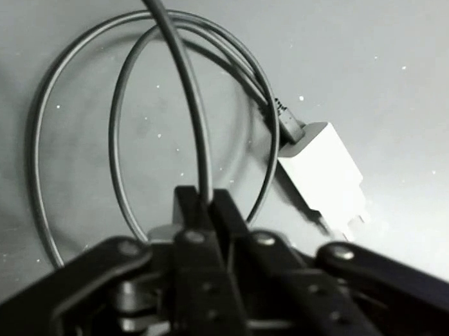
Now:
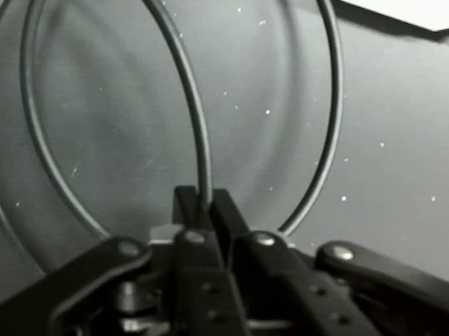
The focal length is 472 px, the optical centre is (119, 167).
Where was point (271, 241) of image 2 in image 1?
on the gripper
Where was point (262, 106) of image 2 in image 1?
hidden
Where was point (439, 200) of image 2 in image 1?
hidden
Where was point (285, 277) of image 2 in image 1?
on the gripper
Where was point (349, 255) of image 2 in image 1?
on the gripper
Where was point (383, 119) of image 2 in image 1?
hidden
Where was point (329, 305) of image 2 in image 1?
on the gripper
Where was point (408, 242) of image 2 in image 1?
out of view
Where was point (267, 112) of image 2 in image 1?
hidden
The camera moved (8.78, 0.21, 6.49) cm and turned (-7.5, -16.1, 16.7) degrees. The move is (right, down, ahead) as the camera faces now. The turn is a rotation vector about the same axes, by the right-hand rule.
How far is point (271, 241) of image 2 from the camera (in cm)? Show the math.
Match in image 1: it moves with the camera, so can't triangulate
Estimated depth ≈ 12.7 cm
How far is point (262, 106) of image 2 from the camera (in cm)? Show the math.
Match in image 1: hidden, so can't triangulate
Estimated depth ≈ 21.4 cm
